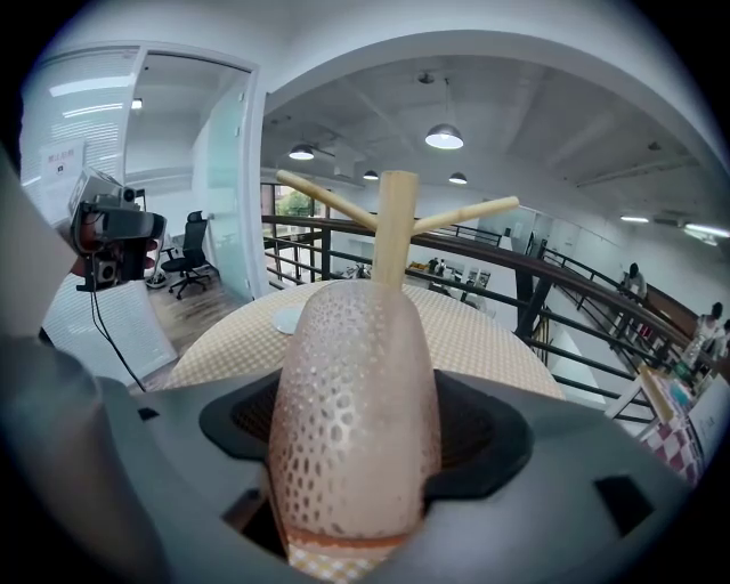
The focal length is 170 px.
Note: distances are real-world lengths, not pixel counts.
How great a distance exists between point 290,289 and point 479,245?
35.21 inches

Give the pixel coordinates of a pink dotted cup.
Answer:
(355,423)

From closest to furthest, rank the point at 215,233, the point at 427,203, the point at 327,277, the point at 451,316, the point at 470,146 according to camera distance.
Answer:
the point at 451,316 < the point at 327,277 < the point at 215,233 < the point at 470,146 < the point at 427,203

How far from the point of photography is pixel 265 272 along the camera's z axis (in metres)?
1.595

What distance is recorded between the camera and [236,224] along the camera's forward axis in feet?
4.310

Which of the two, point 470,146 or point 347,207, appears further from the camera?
point 470,146

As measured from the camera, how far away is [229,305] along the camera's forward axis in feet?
5.794

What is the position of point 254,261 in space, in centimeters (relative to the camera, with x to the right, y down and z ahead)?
(-100.5, -24.8, 146.6)

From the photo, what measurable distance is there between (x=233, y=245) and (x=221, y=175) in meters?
0.730

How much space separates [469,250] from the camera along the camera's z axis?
74.5cm

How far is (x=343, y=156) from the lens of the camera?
3815mm

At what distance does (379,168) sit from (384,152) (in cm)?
73.7

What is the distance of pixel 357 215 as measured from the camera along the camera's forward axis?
97 millimetres

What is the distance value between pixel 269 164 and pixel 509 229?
7.478 metres

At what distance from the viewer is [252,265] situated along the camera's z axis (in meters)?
1.458

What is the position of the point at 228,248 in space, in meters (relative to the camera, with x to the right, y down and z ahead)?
(-1.421, -0.428, 1.552)

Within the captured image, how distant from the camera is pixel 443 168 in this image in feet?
15.321

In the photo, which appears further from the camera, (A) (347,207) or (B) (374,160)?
(B) (374,160)
